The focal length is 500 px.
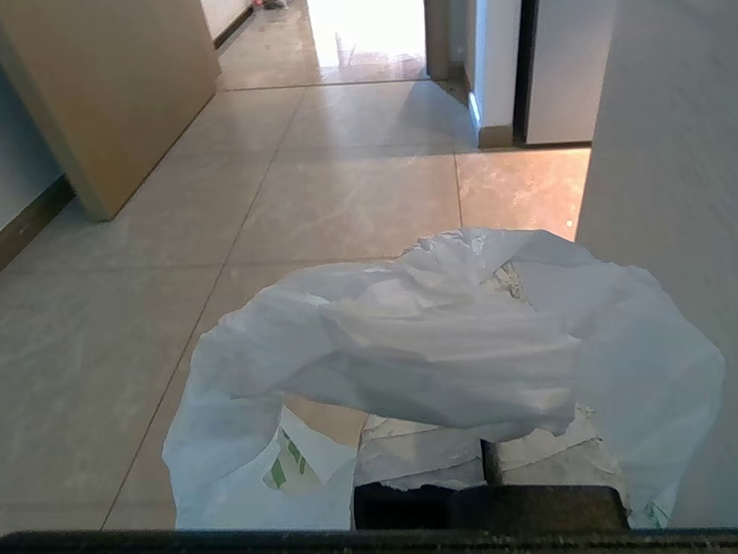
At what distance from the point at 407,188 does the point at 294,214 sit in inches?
13.37

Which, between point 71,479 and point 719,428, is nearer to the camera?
point 719,428

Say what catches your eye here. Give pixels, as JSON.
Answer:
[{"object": "trash bag", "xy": [453, 362]}]

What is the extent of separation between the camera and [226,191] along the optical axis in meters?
1.576

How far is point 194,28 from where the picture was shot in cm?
207.5

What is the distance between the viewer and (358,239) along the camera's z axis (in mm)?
1311

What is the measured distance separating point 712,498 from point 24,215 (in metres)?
1.699

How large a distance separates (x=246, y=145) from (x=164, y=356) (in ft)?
3.199

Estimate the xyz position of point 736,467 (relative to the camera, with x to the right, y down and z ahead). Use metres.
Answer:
(0.154, 0.080, 0.192)

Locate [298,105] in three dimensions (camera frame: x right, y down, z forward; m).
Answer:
(-0.284, -0.699, 2.052)

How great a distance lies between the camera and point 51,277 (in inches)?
52.45

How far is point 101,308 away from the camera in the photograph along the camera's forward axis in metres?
1.219

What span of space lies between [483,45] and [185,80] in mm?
1158

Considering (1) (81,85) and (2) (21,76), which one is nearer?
(2) (21,76)

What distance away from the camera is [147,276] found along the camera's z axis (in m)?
1.289

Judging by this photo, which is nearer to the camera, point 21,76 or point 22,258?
point 21,76

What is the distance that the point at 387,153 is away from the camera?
1659mm

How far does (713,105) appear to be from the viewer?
198 mm
